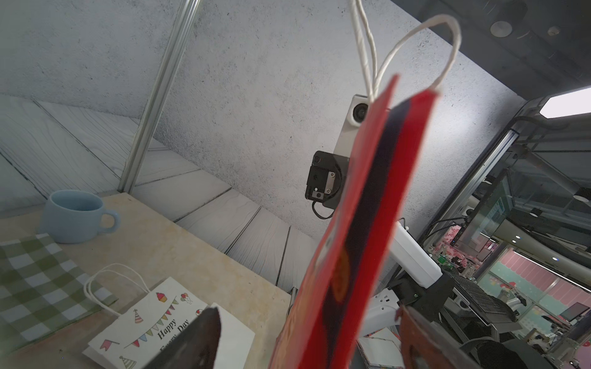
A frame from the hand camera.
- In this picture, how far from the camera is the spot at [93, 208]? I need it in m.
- Around 0.512 metres.
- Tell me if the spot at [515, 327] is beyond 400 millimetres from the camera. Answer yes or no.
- Yes.
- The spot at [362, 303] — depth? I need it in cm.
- Around 6.1 centimetres.
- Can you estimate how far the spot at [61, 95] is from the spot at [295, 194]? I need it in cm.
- Around 63.0 centimetres.
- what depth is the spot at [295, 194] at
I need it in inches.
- Around 28.9 inches.
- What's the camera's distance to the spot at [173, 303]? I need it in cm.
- Around 49.0 centimetres.
